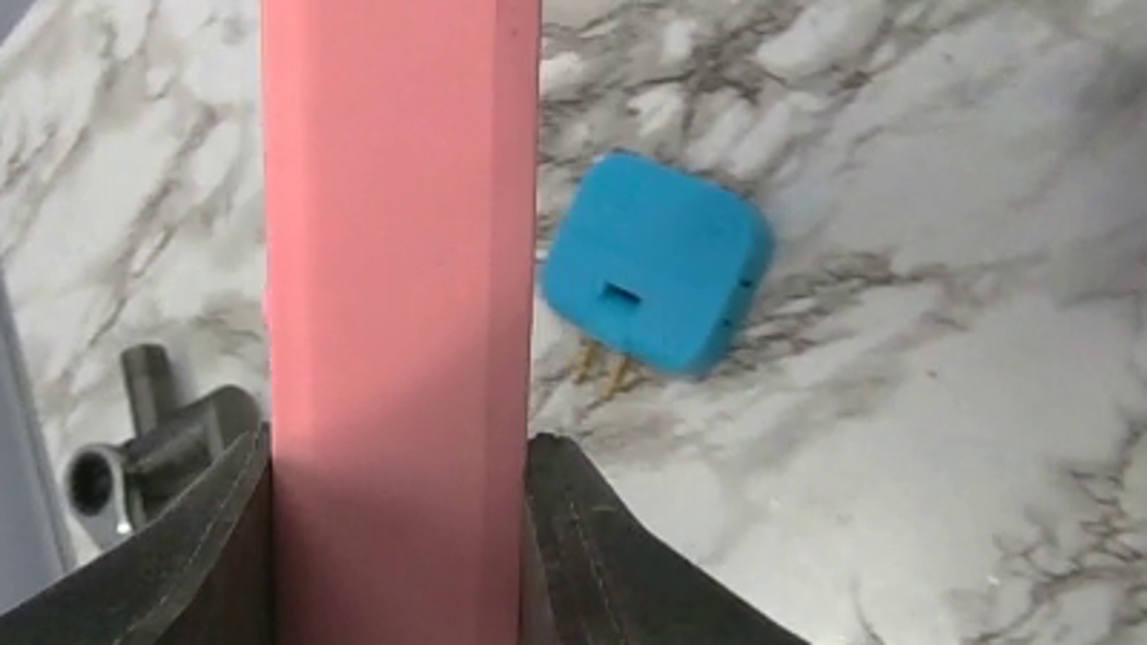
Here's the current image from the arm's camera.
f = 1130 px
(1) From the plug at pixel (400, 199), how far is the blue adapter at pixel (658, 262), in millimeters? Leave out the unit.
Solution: 228
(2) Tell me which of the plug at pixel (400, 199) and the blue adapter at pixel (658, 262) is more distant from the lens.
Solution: blue adapter
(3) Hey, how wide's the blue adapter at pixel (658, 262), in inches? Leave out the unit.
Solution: 2.6
